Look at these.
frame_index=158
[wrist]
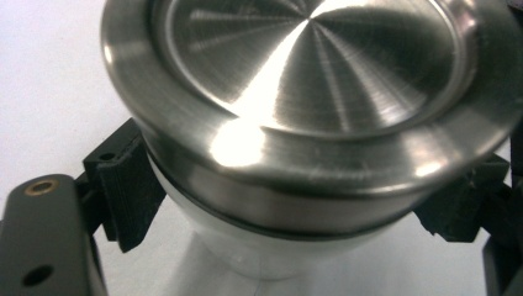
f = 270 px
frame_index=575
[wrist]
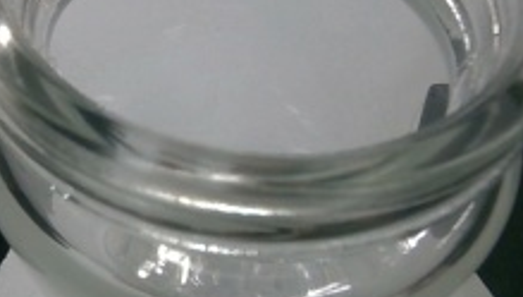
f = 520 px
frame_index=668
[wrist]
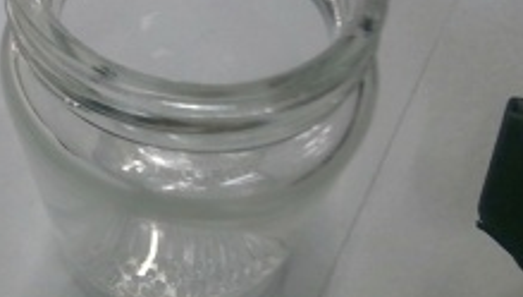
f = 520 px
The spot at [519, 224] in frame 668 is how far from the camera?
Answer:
3.3 in.
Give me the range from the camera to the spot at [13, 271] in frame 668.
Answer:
5.9 in.
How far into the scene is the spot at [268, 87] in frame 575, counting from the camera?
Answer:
7.5 in.
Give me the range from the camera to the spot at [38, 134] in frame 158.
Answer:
6.1 in.
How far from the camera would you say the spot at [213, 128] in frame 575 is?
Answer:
7.1 in.
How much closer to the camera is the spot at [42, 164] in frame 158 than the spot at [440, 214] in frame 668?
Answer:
1.8 in.
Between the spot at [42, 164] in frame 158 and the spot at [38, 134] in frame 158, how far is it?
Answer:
0.9 in.
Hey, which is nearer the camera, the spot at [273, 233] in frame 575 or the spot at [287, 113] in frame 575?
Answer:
The spot at [273, 233] in frame 575.
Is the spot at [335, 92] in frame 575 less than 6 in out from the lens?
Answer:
No.
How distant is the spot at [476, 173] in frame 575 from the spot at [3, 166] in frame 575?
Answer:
2.9 in.
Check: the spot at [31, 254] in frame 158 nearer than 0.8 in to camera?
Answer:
No.
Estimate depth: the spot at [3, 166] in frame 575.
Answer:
3.1 in.
